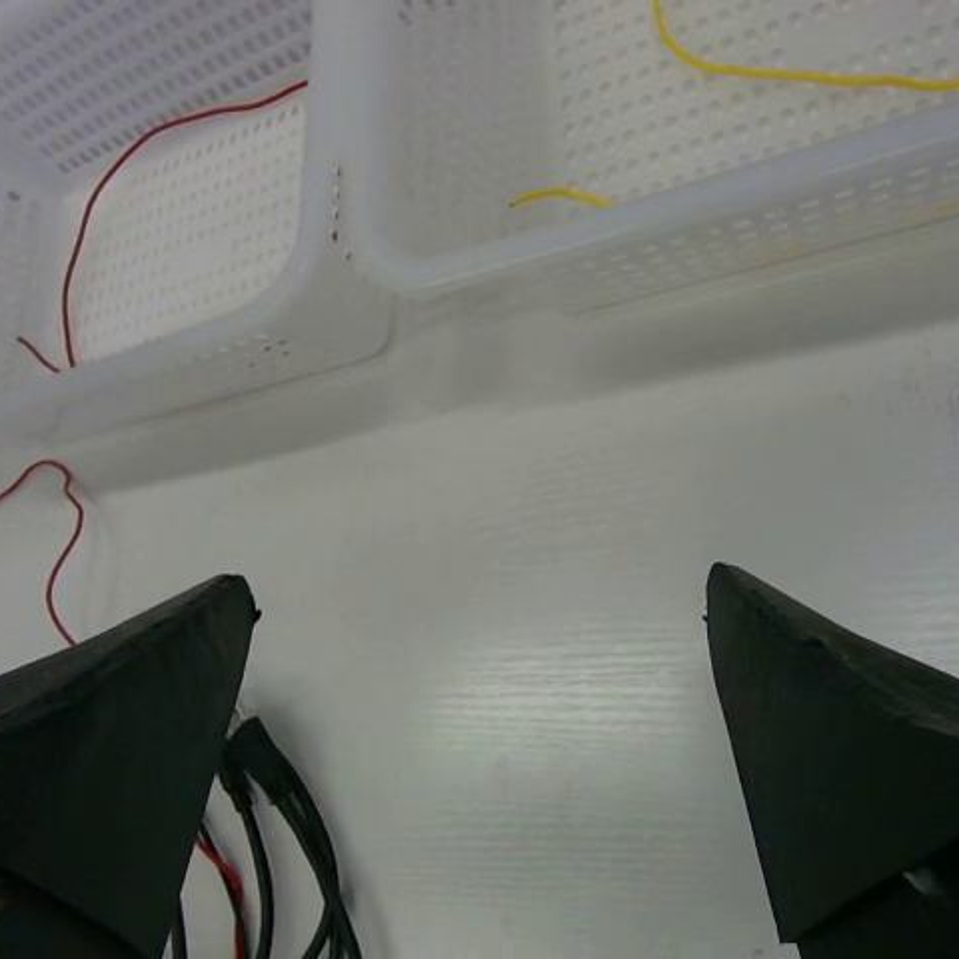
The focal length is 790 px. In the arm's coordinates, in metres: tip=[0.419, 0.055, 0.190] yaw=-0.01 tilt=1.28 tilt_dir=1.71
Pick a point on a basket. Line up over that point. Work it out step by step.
Basket: at (216, 288)
Spot straight below the gripper: (691, 681)
Error right in the image: about -0.250 m
Error up in the image: about 0.238 m
Image right, in the arm's axes = (cos(yaw), sin(yaw)) = (cos(-0.01), sin(-0.01)) = (1.000, -0.010)
Image up, in the arm's axes = (-sin(yaw), cos(yaw)) = (0.010, 1.000)
Move = error right * image right + error up * image up = -0.250 * (1.000, -0.010) + 0.238 * (0.010, 1.000) = (-0.248, 0.240) m
New position = tip + move = (0.419, 0.055) + (-0.248, 0.240) = (0.171, 0.295) m
Length of the move = sqrt((-0.248)^2 + 0.240^2) = 0.345 m
Lined up already (within 0.02 m)? 0.345 >= 0.02, so no
